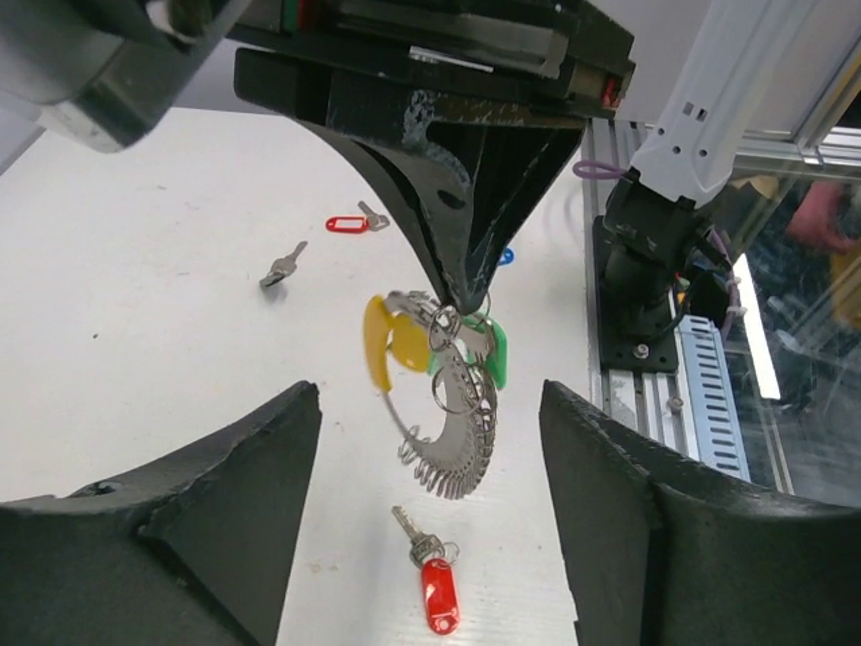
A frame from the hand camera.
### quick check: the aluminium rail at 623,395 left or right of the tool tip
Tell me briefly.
Looks like right.

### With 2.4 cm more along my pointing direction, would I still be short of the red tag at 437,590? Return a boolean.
False

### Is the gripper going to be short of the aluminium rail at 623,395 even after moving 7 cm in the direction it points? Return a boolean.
True

